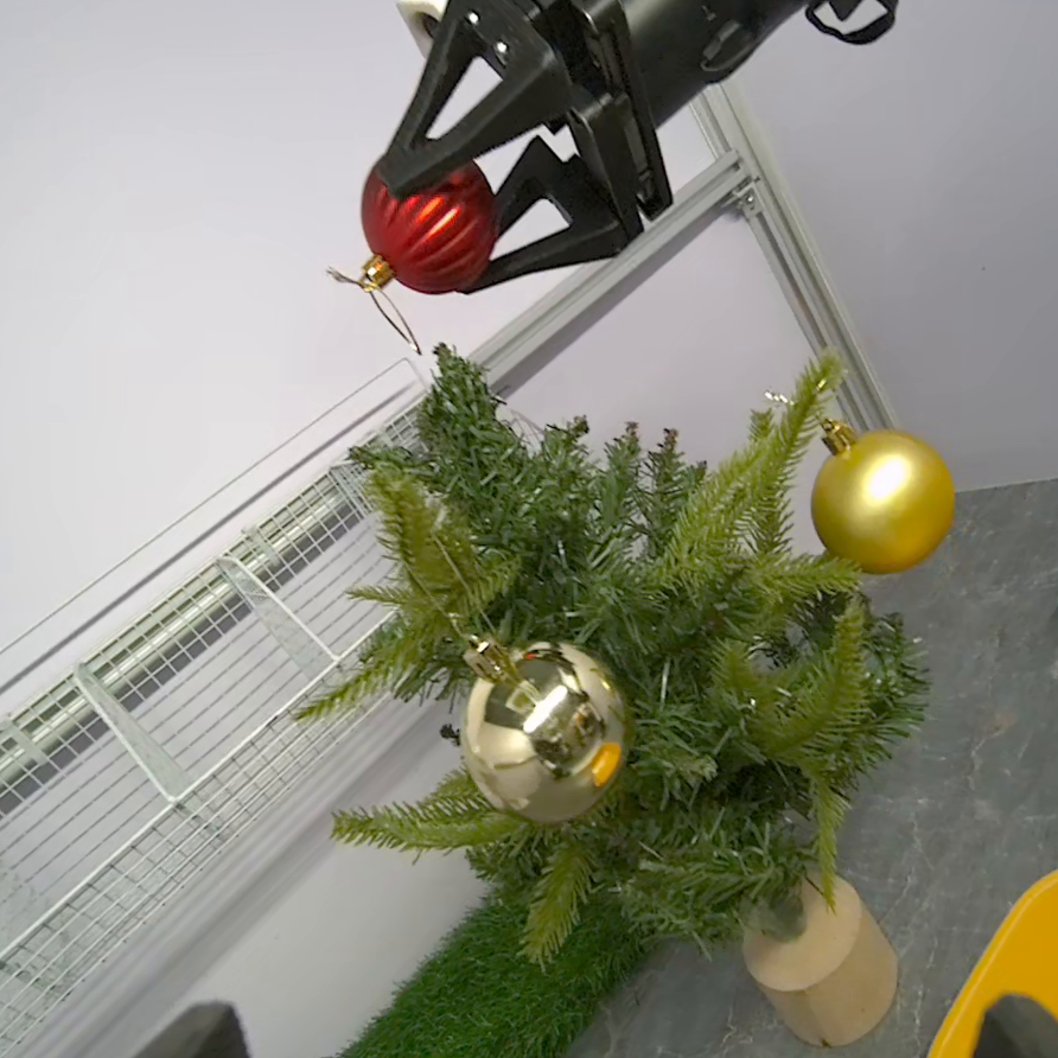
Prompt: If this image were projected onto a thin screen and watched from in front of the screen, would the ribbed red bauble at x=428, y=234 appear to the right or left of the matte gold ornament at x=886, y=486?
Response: left

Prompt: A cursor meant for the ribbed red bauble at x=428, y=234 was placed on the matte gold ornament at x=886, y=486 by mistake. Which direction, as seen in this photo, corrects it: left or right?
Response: left

